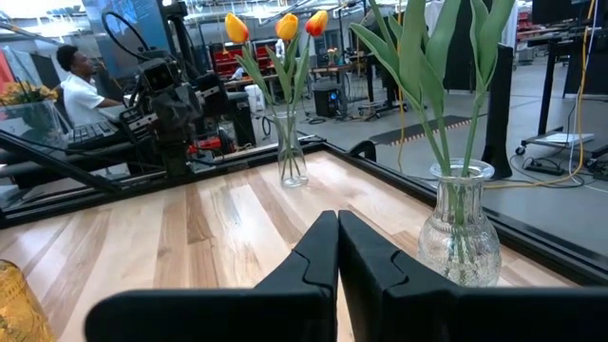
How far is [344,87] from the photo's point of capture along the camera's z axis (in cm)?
524.5

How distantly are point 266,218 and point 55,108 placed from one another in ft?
3.329

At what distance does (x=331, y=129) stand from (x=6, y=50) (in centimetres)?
415.1

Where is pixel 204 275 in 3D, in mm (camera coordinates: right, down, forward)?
(-131, 130, 387)

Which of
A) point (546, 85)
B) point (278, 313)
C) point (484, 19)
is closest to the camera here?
point (278, 313)

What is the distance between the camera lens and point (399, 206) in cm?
48.4

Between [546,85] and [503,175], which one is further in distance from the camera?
[546,85]

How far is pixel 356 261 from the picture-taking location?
0.077 meters

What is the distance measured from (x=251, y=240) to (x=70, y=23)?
5.218 metres

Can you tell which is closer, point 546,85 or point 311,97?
point 546,85

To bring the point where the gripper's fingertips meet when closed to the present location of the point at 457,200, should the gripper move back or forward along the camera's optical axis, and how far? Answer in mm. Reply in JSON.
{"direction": "forward", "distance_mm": 146}

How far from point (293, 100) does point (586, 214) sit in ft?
7.002

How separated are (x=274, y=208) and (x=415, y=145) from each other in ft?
10.494

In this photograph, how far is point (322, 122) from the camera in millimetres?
5116

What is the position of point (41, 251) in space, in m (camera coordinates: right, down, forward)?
(-0.444, 0.131, 0.504)

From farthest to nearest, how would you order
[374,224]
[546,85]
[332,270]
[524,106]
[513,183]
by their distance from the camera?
1. [524,106]
2. [546,85]
3. [513,183]
4. [374,224]
5. [332,270]

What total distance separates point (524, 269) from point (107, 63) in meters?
1.652

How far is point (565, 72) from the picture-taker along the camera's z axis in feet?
13.086

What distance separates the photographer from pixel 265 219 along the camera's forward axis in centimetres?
50.4

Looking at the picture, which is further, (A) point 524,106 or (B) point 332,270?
(A) point 524,106

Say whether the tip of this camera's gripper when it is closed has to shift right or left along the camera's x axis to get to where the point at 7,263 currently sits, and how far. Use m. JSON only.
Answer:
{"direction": "left", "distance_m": 0.296}

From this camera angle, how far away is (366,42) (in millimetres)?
260

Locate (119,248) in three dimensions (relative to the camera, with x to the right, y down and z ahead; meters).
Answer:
(-0.297, 0.120, 0.478)

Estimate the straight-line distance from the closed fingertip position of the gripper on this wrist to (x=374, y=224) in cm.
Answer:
35.2

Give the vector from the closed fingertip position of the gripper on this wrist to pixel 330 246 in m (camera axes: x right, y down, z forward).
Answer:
(-0.005, 0.000, -0.033)

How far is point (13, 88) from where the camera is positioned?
3.280 feet

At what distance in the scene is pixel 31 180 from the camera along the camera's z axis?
87.3cm
